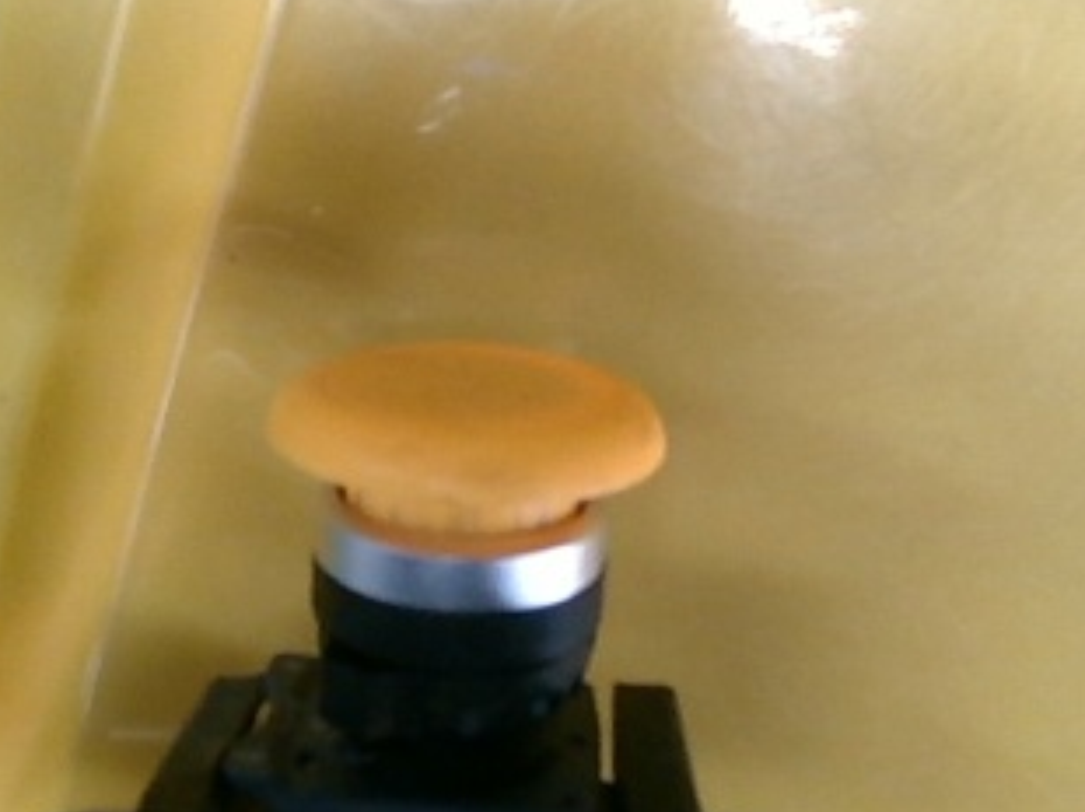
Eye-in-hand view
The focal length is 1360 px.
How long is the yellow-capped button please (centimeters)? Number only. 4.0
